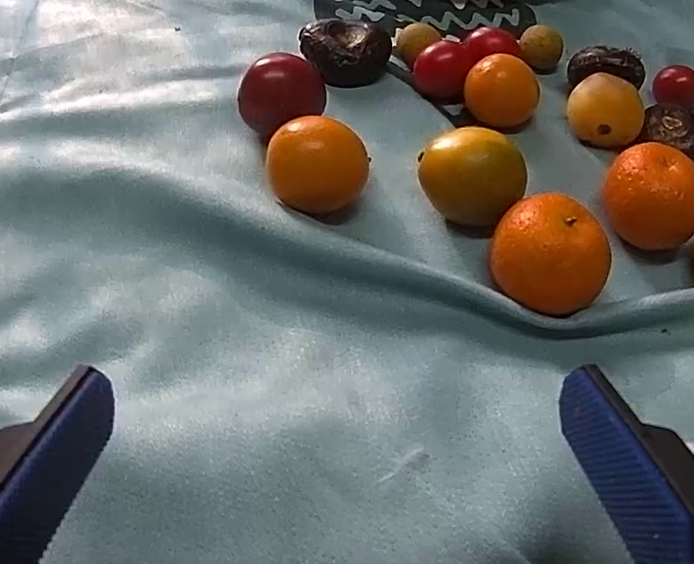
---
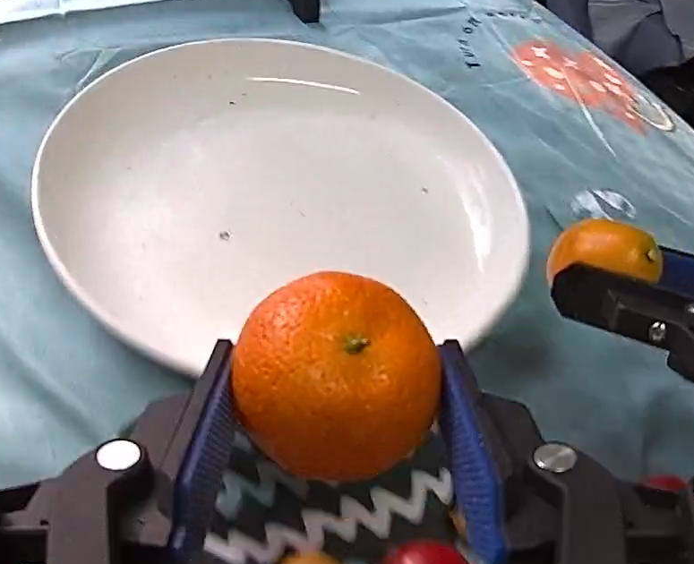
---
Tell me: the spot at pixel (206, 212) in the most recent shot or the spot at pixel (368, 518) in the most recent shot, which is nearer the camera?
The spot at pixel (368, 518) in the most recent shot is closer.
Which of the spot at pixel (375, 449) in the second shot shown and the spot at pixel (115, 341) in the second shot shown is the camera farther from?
That's the spot at pixel (115, 341) in the second shot shown.
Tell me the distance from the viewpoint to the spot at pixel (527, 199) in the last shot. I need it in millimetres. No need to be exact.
That's 334 millimetres.
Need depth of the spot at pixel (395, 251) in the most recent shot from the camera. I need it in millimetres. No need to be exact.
Approximately 289 millimetres.
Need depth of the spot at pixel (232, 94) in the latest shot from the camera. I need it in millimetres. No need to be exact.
Its depth is about 338 millimetres.
